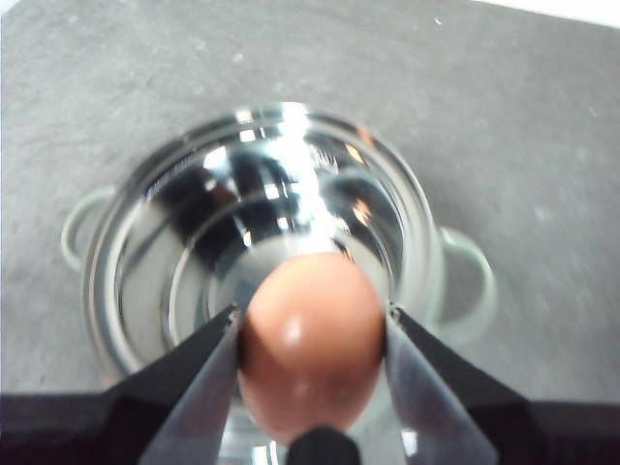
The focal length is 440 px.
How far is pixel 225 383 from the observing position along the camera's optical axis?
0.107 metres

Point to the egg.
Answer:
(312, 334)

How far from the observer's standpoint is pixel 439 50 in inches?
20.71

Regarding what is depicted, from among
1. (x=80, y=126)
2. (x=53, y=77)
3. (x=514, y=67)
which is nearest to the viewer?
(x=514, y=67)

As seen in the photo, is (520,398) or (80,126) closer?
(520,398)

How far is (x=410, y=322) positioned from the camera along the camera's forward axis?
11.8cm

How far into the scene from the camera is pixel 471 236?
411mm

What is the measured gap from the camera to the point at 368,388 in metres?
0.116

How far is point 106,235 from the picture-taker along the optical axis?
310 millimetres

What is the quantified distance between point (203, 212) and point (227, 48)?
12.33 inches

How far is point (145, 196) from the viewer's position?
32.5 cm

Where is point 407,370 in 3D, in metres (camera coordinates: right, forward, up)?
(0.021, 0.105, -0.033)

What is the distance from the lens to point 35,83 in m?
0.601

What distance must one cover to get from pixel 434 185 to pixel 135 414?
411 mm

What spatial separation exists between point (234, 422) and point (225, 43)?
1.657 ft

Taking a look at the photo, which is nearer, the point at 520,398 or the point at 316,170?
the point at 520,398

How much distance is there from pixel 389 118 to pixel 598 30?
267 mm

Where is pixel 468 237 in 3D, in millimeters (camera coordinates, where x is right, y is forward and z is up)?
(141, 411, -6)
